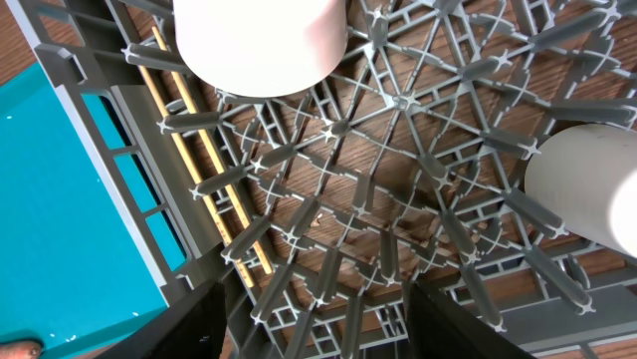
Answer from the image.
Sideways distance, fingertips to the cup seen at (587, 189), in metres? Leave out the unit. Use signs: + is right.
Answer:
0.154
How far past the fingertips, in the pointing direction, is the bowl seen at (258, 40), in metres? Leave out the unit.
Answer:
0.113
need to line up on the bowl seen at (258, 40), how much each way
Answer in metres. Leave out the unit. Positive means right and down.
Answer:
-0.031, -0.067
Report the distance the cup seen at (587, 189) lies ahead of the fingertips along the gripper's heading. Answer in metres. Leave out the unit.
Answer:
0.091
